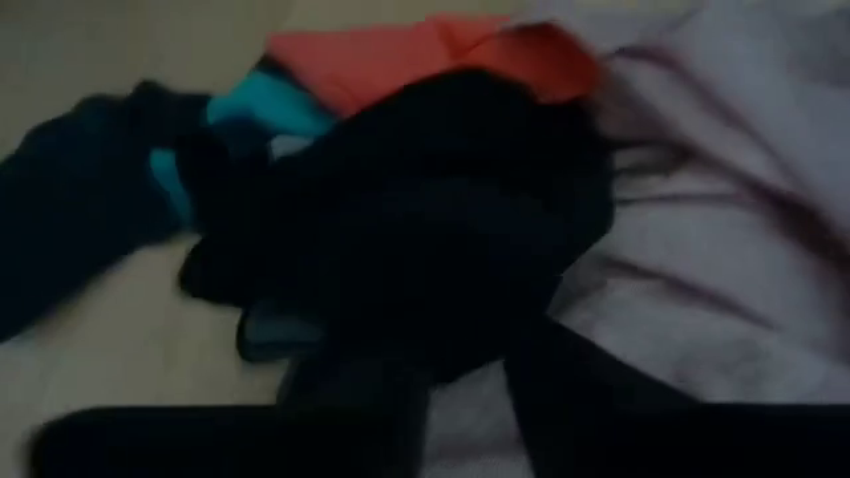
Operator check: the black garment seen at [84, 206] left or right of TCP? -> Left
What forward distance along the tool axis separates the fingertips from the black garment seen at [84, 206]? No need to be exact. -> 7 centimetres
